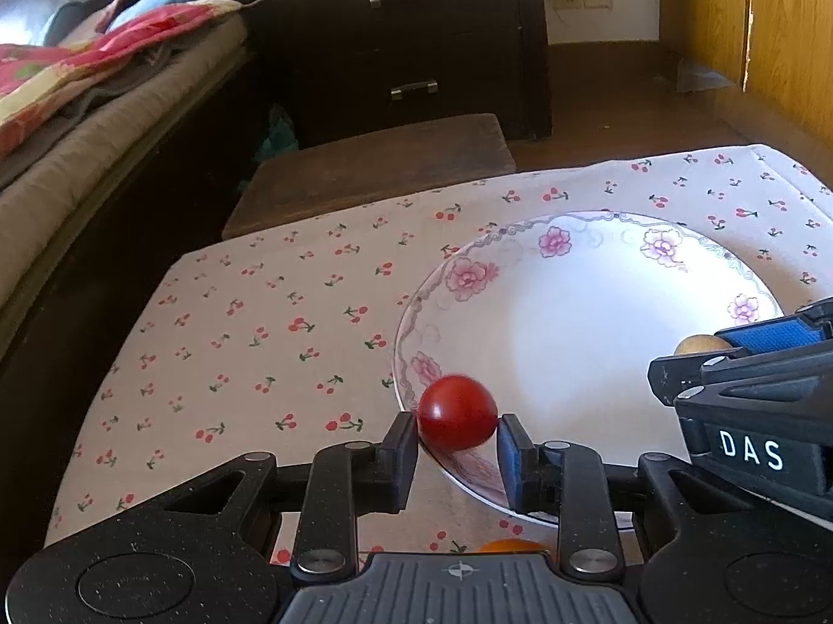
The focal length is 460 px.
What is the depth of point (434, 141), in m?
0.430
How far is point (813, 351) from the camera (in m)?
0.077
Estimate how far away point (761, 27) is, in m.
0.644
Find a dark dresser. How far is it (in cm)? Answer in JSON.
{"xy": [422, 23], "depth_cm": 72.4}
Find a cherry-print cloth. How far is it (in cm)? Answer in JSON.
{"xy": [261, 343], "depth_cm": 26.8}
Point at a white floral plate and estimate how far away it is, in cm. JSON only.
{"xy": [559, 312], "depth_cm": 23.8}
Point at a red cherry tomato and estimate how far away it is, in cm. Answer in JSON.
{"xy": [456, 412], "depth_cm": 14.2}
